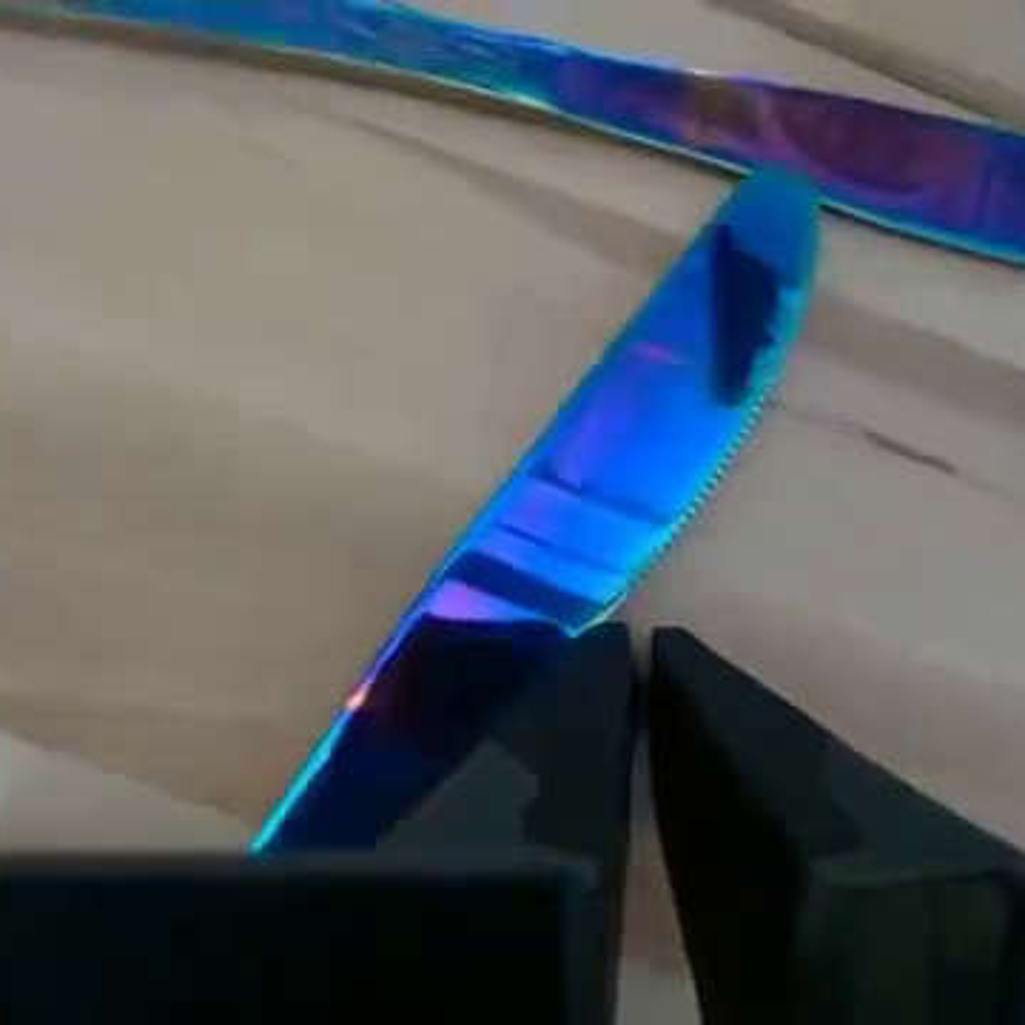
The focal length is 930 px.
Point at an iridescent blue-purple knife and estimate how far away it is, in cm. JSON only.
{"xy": [599, 496], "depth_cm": 10.8}
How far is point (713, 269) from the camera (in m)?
0.117
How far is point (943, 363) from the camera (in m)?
0.124
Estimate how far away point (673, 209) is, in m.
0.125
